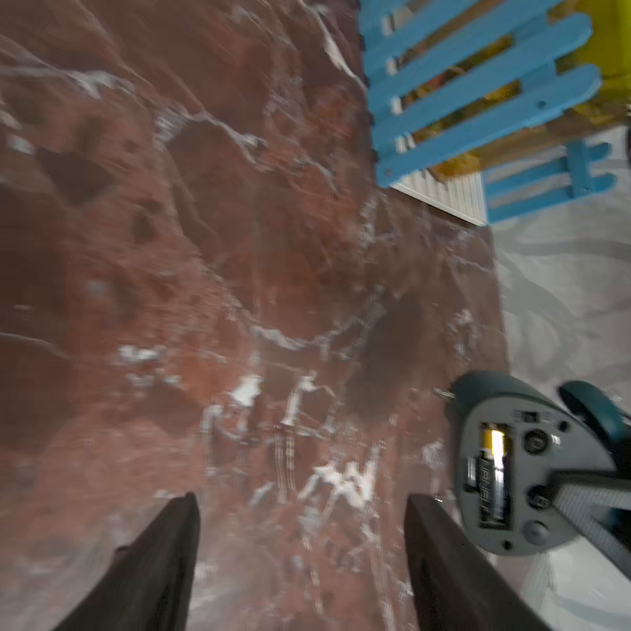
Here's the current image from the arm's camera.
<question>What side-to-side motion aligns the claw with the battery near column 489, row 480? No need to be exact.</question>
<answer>Right: 10 cm.</answer>
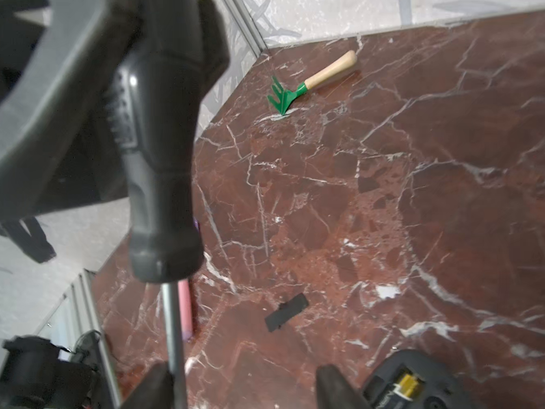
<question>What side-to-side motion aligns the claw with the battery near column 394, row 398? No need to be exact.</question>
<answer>Right: 11 cm.</answer>
